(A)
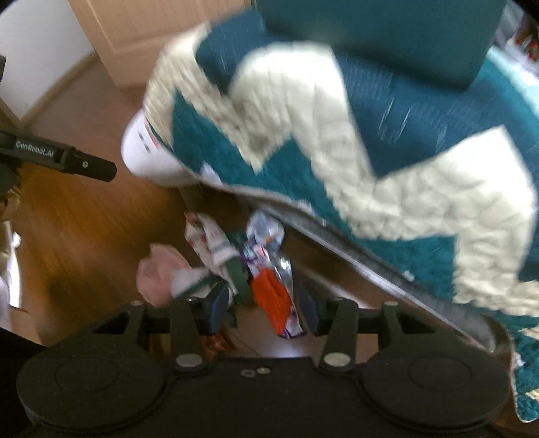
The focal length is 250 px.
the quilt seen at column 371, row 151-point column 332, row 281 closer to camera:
The quilt seen at column 371, row 151.
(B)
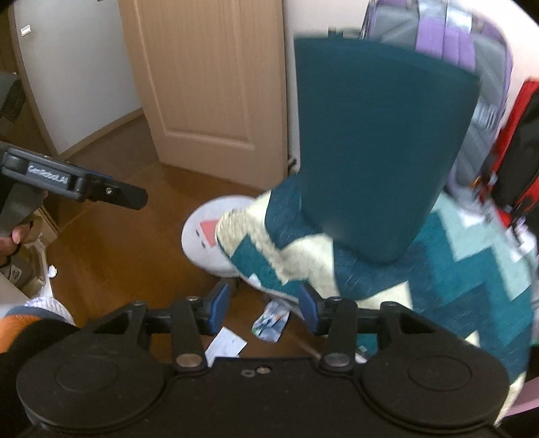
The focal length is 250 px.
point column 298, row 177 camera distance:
50.9 centimeters.
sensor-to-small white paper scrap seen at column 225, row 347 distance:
66.7 centimeters.
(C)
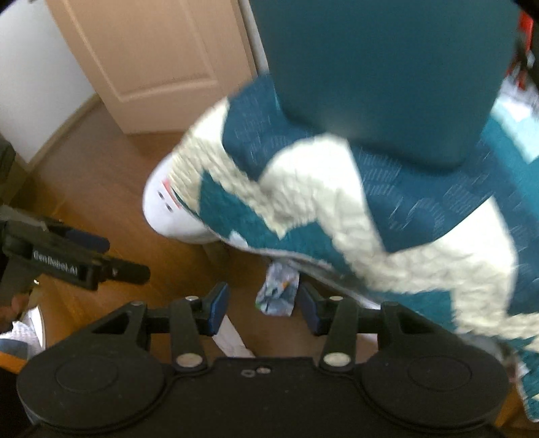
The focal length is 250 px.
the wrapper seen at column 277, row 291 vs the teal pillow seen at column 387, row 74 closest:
The teal pillow.
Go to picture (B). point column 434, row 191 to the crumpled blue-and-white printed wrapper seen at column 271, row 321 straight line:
51.7 centimeters.
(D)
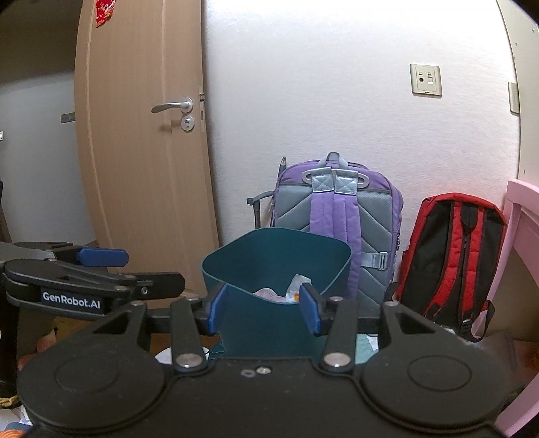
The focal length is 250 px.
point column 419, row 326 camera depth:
7.0 centimeters.
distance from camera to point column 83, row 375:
4.1 centimeters.
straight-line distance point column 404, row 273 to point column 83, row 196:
257.4 centimeters.
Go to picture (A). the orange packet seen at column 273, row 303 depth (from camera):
38.0 centimeters.
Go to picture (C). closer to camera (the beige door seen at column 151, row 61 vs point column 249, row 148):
Point column 249, row 148.
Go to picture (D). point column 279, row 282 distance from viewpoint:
57.4 centimeters.
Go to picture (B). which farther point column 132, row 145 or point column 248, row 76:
Point column 132, row 145.
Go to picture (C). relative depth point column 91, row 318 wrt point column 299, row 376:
55.8 centimeters.
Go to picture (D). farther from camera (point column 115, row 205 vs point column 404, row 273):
Point column 115, row 205.
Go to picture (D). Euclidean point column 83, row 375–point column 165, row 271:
111.8 centimeters.
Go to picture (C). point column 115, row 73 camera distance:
71.9 centimeters.
